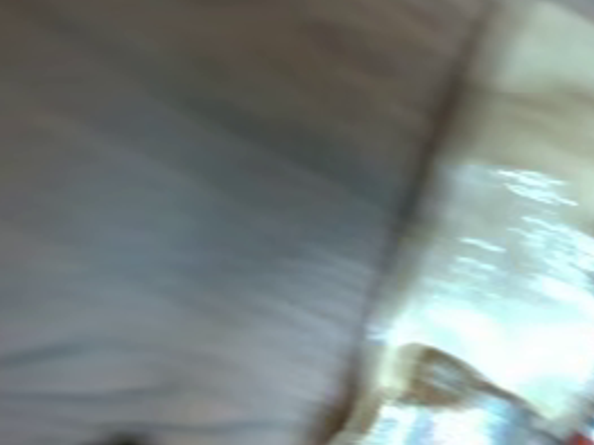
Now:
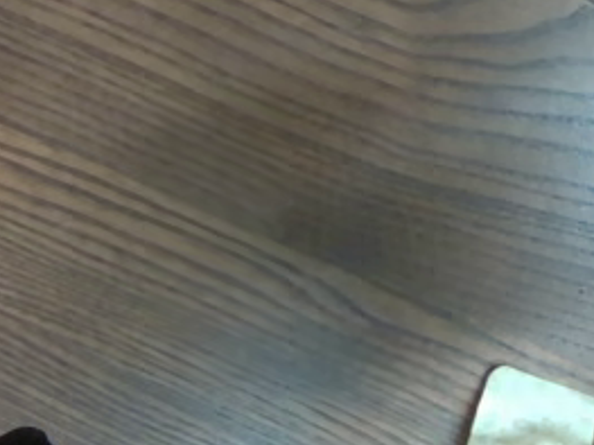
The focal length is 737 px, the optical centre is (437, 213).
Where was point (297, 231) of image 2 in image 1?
out of view
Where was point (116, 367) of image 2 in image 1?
out of view
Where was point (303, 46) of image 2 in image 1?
out of view
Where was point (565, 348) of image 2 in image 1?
out of view
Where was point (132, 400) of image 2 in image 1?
out of view
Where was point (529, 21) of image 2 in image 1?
out of view
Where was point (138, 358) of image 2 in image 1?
out of view
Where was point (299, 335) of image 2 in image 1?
out of view
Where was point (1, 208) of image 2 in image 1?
out of view
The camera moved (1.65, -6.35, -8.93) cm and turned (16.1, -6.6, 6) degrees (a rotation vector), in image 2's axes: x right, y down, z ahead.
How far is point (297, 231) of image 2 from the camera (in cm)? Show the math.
Match in image 1: out of view, so can't triangulate
Depth by eye ≈ 27.2 cm
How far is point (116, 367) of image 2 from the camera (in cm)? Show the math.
Match in image 1: out of view, so can't triangulate
Depth by eye ≈ 28.4 cm
